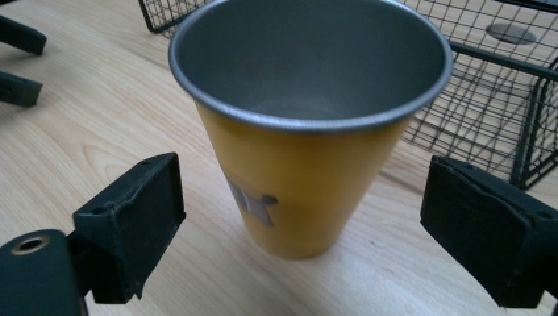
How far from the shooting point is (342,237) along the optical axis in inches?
6.55

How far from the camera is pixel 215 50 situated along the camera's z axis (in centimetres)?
10.9

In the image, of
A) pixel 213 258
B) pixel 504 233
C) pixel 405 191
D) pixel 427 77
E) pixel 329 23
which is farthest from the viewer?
pixel 405 191

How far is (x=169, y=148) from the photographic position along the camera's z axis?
21.1 centimetres

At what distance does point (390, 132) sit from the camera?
7.0cm

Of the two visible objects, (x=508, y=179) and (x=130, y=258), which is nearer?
(x=130, y=258)

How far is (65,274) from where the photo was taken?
4.9 centimetres

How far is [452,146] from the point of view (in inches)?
8.24

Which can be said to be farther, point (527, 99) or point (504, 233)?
point (527, 99)

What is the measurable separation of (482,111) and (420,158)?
0.080 m

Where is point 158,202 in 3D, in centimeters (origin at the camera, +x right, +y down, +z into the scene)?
(-3.1, 1.2, 7.5)

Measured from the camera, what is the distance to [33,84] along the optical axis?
0.229 metres

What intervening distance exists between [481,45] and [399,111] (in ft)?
1.050

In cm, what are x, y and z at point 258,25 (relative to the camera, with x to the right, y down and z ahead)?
(-0.8, -5.5, 11.9)

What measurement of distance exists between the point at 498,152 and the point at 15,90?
0.370 meters

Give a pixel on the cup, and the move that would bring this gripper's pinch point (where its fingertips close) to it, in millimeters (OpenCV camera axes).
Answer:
(309, 178), offset (0, -1, -29)

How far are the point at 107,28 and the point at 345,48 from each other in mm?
327

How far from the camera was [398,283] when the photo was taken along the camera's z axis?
15.0 cm
